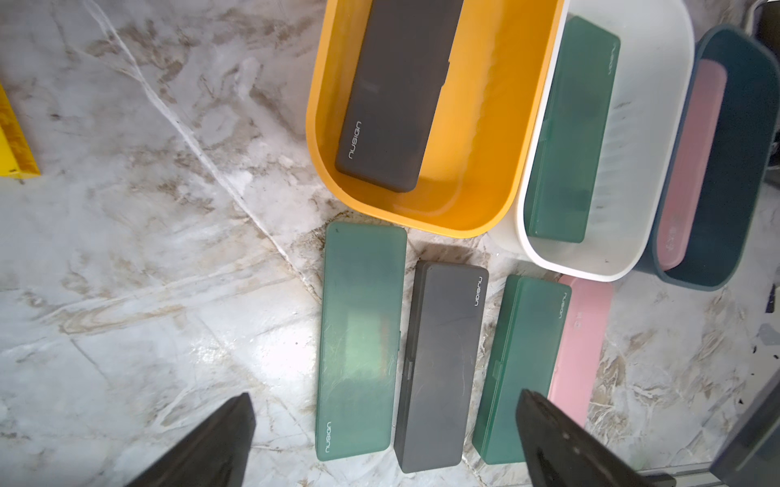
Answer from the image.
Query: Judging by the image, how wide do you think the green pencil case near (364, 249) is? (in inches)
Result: 2.7in
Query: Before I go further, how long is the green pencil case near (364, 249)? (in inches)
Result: 7.5in
